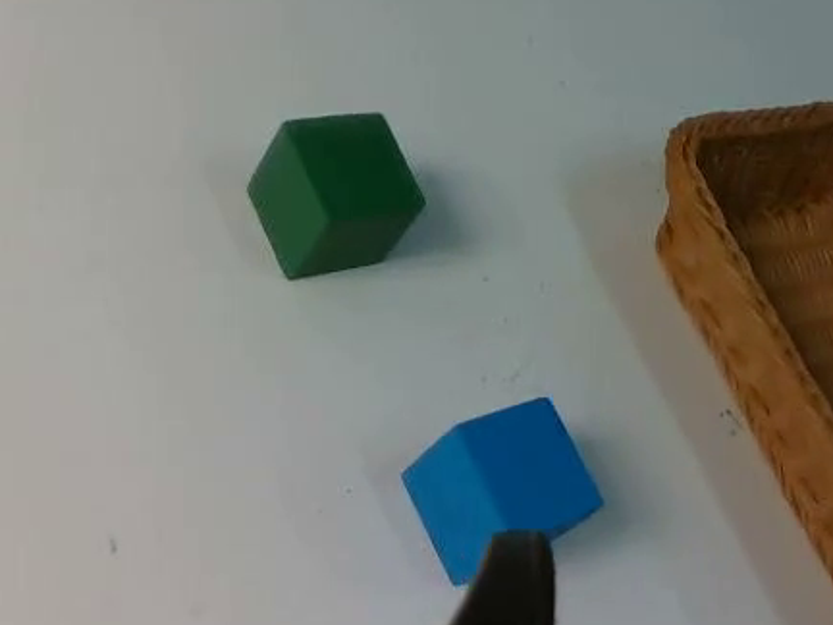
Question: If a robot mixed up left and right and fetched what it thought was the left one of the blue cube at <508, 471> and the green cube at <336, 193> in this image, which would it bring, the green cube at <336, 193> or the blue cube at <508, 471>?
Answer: The blue cube.

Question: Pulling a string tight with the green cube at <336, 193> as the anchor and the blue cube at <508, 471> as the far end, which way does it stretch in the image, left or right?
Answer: Right.

